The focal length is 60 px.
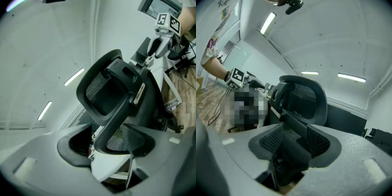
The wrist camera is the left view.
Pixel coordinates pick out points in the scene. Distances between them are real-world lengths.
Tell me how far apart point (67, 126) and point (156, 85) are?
12.194 feet

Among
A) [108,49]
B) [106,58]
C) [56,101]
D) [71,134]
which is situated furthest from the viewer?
[56,101]

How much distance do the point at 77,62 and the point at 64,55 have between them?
2.463ft

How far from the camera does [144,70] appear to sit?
21.8cm

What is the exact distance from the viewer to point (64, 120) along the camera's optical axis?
9.684ft

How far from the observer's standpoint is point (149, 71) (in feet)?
0.776

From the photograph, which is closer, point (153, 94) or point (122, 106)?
point (122, 106)

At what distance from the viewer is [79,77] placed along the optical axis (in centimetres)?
314.1

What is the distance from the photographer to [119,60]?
0.144 m

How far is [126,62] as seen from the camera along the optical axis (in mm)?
142

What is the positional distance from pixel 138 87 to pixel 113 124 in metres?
0.139

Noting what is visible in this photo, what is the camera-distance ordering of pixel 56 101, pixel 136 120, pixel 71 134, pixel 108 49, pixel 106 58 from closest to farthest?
pixel 71 134, pixel 106 58, pixel 136 120, pixel 108 49, pixel 56 101

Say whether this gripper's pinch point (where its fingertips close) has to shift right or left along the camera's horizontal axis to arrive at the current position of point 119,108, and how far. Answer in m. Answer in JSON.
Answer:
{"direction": "right", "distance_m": 0.043}

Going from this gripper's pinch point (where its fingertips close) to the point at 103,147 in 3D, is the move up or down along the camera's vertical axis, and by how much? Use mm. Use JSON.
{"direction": "down", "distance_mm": 120}

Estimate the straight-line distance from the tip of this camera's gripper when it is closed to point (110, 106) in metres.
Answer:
0.100

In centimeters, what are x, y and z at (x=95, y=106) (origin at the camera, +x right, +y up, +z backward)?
(-0.8, -3.0, -21.1)

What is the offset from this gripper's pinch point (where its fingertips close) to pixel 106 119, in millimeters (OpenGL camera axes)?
(4, -24, -89)

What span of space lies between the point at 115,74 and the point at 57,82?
302.1cm

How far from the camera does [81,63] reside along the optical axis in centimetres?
264.8

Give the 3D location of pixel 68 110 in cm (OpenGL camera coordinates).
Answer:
(-168.8, -72.8, -317.9)

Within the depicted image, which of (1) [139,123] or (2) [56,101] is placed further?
(2) [56,101]

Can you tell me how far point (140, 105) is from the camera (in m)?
0.206

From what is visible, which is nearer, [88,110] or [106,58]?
[106,58]

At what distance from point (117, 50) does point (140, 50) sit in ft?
0.434

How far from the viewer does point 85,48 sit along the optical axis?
2184 mm

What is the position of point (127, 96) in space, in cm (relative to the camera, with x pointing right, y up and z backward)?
(9.7, 0.4, -17.7)

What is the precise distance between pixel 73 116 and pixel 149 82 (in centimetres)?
344.4
